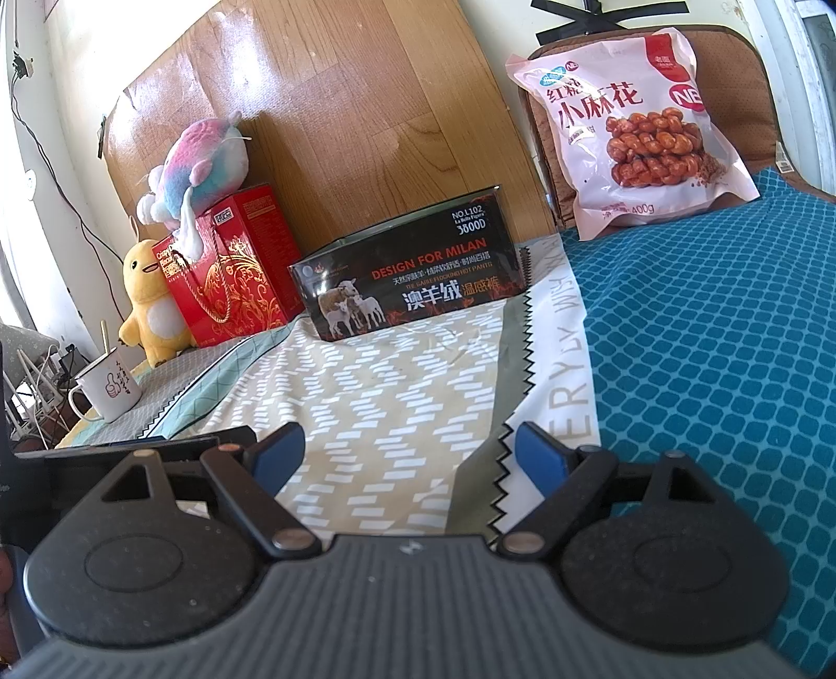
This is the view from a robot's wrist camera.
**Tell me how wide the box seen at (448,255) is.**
8.7 cm

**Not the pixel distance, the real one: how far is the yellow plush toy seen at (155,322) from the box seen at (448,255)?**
52.5 cm

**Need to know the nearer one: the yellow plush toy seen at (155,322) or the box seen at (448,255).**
the box

